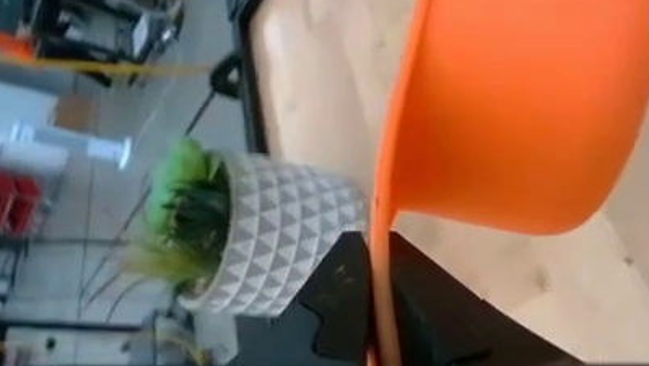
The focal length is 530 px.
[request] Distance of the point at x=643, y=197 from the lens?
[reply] 26.5 cm
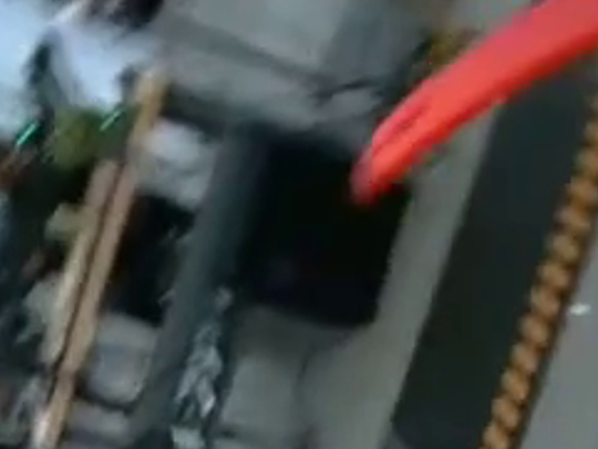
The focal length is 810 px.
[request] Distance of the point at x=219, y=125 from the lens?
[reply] 267.6 cm
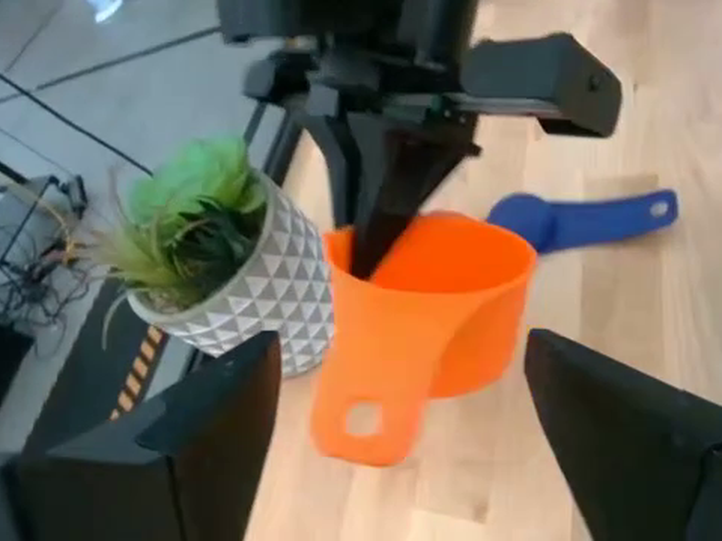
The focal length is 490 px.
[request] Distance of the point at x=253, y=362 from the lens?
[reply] 8.7 cm
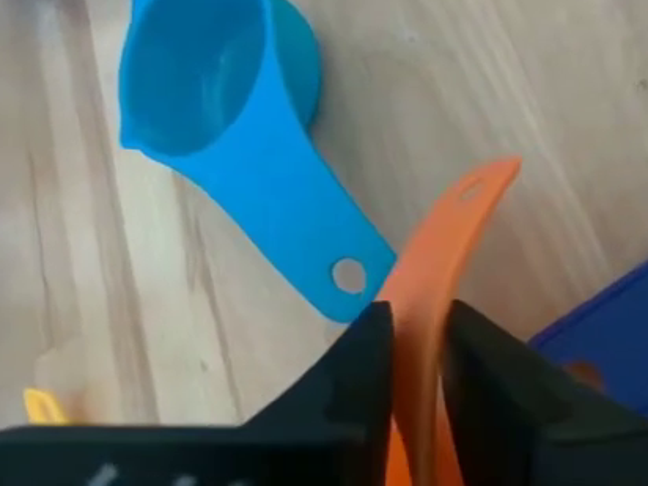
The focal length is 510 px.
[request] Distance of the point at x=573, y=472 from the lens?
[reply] 4.8 cm
